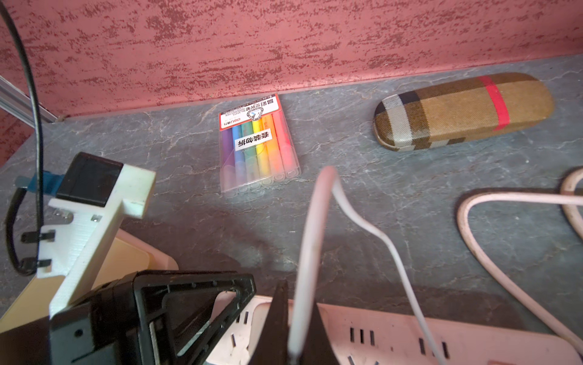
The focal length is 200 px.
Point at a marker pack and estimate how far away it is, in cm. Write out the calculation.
Location: (258, 142)
Endpoints: (220, 156), (289, 134)
Span in pixels = √((289 − 220)² + (156 − 134)²) = 72 px
Physical span ≈ 9.4 cm
Distance = focal length × physical span / span in pixels = 200 × 9.4 / 72 = 26.1 cm
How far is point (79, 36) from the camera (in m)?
0.32
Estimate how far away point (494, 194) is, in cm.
18.0
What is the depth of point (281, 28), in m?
0.28
